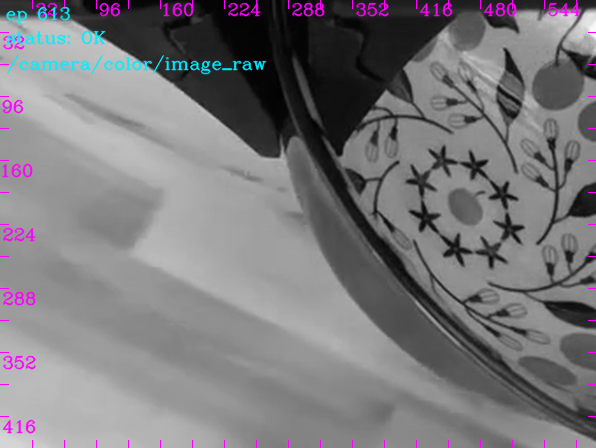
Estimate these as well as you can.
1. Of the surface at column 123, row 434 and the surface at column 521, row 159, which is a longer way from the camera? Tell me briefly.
the surface at column 123, row 434
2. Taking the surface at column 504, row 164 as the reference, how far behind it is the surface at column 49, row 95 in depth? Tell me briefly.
Around 126 mm deeper.
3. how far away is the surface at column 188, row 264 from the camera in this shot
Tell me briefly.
About 270 mm from the camera.
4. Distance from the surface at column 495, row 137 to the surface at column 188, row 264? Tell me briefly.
Straight line: 166 mm.
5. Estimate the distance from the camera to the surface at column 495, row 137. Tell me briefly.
Its depth is about 144 mm.
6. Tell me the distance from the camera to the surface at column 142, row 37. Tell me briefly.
Looks like 64 mm.
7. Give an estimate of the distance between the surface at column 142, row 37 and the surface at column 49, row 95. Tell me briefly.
I'd say 229 mm.
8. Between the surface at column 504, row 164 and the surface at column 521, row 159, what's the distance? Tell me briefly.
My estimate is 6 mm.
